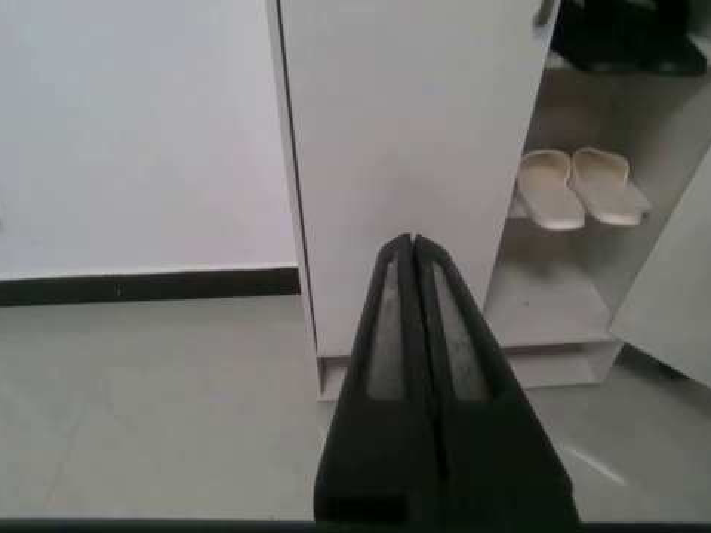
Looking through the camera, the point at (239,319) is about 103.3 centimeters away.
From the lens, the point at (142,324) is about 102.8 centimeters away.
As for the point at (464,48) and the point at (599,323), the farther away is the point at (599,323).
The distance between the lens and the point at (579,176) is 73.7 centimeters.
